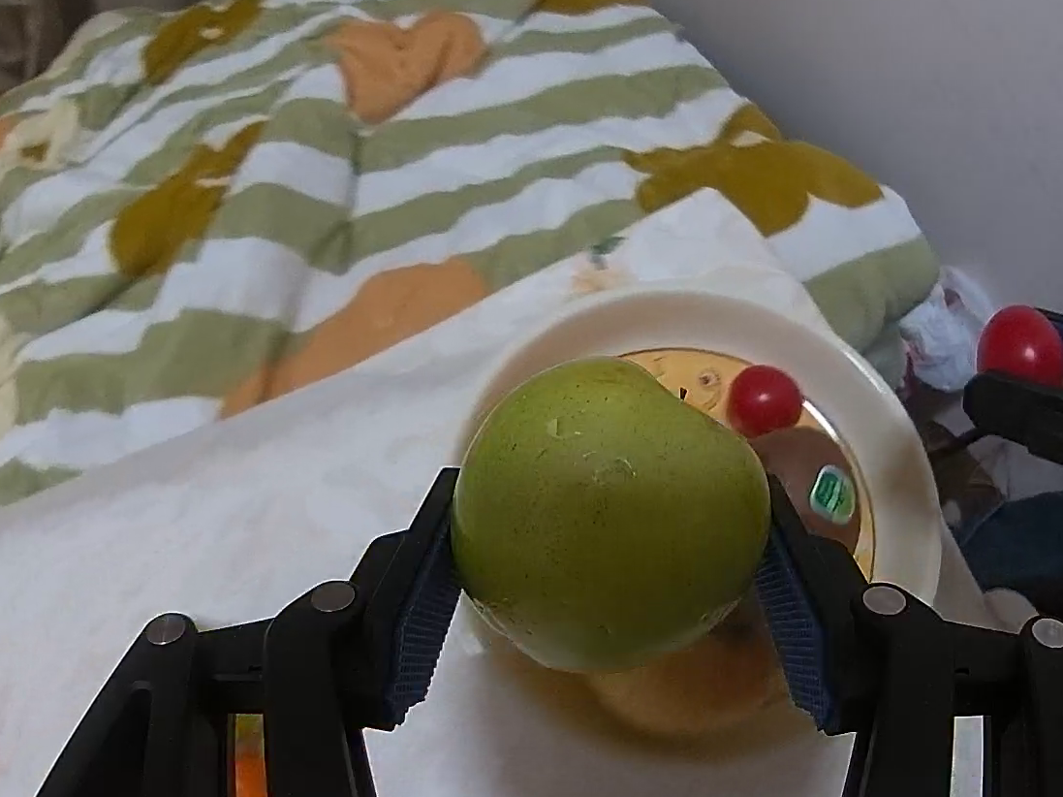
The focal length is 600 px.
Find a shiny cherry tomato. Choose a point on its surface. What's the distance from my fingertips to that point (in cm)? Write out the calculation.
Where the fingertips would meet: at (608, 487), depth ≈ 13.1 cm
Shiny cherry tomato: at (763, 396), depth ≈ 23.7 cm
Ahead = object depth - fingertip depth = 23.7 - 13.1 = 10.6 cm
Right of the fingertips ≈ 6.3 cm
Down from the fingertips ≈ -0.9 cm
Straight-line distance = sqrt(ahead^2 + right^2 + down^2) = sqrt(10.6^2 + 6.3^2 + (-0.9)^2) = 12.4 cm
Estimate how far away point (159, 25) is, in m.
0.700
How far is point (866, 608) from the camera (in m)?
0.070
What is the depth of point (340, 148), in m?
0.572
